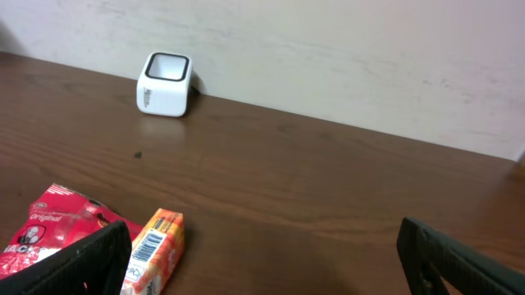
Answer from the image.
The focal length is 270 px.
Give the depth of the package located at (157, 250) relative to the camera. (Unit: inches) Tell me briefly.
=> Close to 8.2 inches.
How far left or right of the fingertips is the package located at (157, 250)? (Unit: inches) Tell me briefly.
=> Around 3.2 inches left.
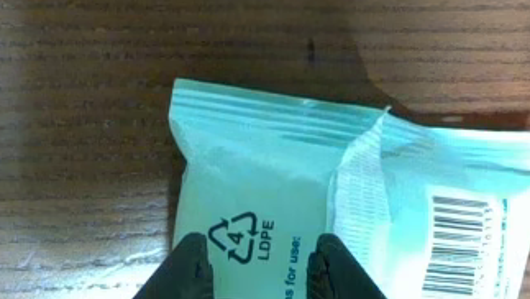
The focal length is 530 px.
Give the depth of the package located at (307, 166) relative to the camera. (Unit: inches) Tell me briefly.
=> Close to 4.1 inches.
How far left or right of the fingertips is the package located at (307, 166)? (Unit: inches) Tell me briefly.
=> Around 0.4 inches right.
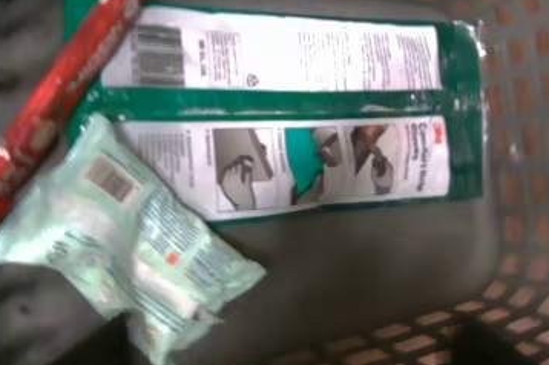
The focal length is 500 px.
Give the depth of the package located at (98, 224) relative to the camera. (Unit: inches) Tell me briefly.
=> Close to 10.1 inches.
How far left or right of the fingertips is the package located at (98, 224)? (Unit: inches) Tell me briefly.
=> Around 3.8 inches left.
